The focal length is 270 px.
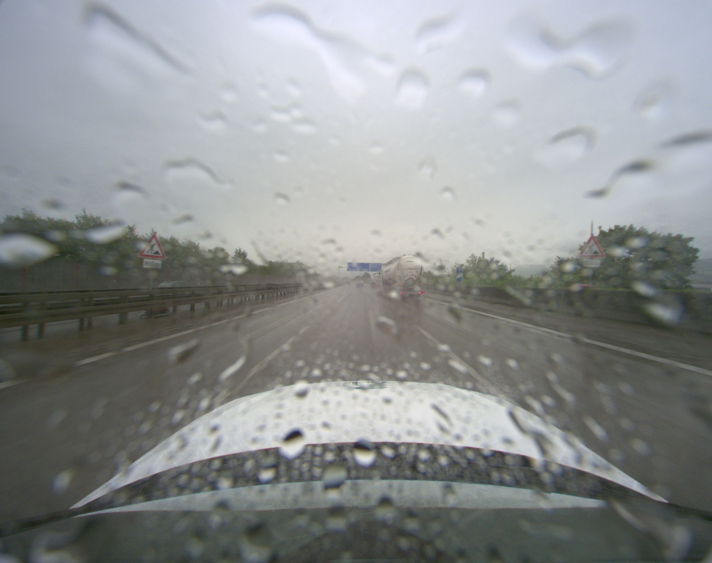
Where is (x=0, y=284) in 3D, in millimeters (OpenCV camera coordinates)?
(-27949, 321, 20636)

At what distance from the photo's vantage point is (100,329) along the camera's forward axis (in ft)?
28.0

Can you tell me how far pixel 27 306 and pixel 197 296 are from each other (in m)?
4.64

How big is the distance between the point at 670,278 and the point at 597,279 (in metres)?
3.45

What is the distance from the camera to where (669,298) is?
334 inches

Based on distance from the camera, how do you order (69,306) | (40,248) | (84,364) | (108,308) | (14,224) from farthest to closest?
(40,248), (14,224), (108,308), (69,306), (84,364)

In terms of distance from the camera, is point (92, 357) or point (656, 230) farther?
point (656, 230)

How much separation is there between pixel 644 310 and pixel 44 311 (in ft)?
62.6

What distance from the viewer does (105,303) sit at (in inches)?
399

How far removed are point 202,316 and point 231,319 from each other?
1675mm

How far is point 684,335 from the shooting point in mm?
7365

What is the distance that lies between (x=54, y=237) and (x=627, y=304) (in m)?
43.3

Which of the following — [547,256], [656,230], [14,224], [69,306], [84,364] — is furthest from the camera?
[14,224]

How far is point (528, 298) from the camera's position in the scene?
1551 cm

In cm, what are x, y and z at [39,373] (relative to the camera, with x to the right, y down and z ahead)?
(-561, 161, 465)

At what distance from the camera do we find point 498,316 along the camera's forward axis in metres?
11.5

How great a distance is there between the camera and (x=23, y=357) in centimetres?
550

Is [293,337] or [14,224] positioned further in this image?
[14,224]

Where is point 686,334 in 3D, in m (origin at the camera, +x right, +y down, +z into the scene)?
(9.20, 1.51, 7.54)

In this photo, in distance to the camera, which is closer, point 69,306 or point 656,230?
point 69,306

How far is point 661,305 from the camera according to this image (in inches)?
342

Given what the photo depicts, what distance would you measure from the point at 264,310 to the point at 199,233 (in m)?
5.14

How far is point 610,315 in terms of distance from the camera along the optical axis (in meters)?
11.6
